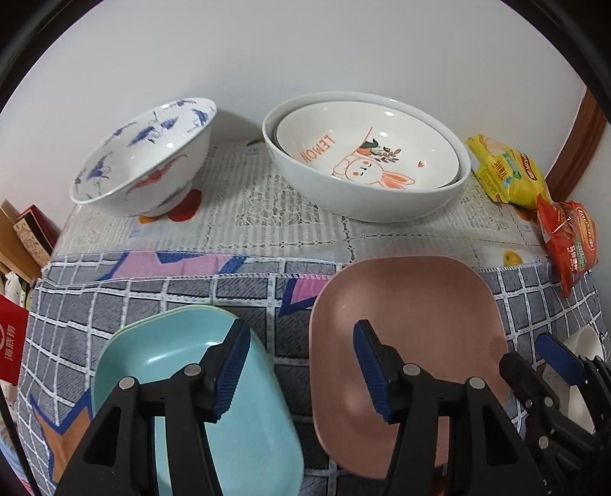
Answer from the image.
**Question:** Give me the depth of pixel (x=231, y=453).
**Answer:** ~10.7 centimeters.

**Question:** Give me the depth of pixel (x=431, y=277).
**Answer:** ~15.8 centimeters.

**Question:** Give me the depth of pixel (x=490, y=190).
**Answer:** ~22.3 centimeters.

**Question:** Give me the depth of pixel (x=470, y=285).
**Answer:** ~14.5 centimeters.

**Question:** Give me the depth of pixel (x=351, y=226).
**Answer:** ~20.4 centimeters.

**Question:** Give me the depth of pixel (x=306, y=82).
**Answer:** ~22.4 centimeters.

